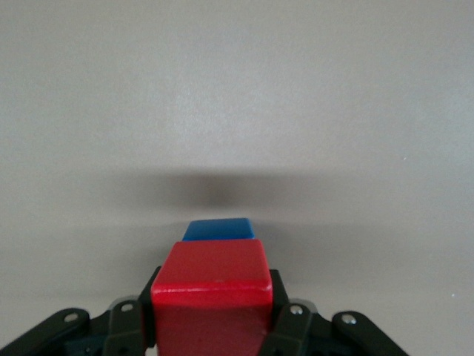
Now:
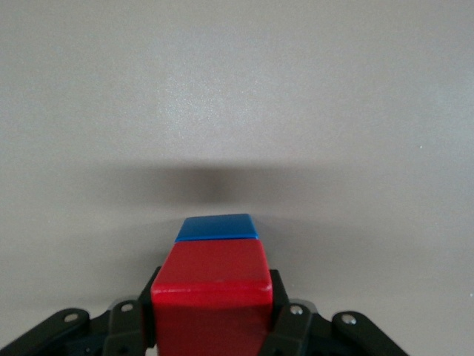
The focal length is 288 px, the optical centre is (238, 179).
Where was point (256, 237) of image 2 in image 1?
[257, 239]
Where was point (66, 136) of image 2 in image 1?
[85, 148]
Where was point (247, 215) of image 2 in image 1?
[247, 219]
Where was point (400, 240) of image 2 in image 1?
[389, 243]
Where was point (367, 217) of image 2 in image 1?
[358, 221]
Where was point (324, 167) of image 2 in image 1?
[317, 175]
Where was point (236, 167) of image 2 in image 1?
[237, 175]
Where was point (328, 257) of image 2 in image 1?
[322, 258]
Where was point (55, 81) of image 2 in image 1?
[77, 99]
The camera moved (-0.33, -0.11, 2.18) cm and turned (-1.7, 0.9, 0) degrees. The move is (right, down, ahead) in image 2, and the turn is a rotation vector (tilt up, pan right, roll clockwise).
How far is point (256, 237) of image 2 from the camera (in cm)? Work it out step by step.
Match in image 1: (257, 239)
Lens distortion: small
Without the rotation = (257, 239) rotated by (1.7, -0.9, 0) degrees = (252, 230)
Shift in y = 230 - 237 = -7 px, too small to triangulate
Estimated depth ≈ 17.2 cm
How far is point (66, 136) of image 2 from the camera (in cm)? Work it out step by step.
Match in image 1: (85, 148)
Lens distortion: small
Without the rotation = (85, 148) rotated by (1.7, -0.9, 0) degrees = (79, 139)
Shift in x = 79 - 66 = 13 px
Pixels from centre = 79 - 238 = -159 px
Depth = (focal length * move right - pixels from centre * move ahead) / shift = (288 * (-0.33) - (-159) * 2.18) / 13 = (-95.04 - (-346.62)) / 13 = 251.58 / 13 = 19.4 cm
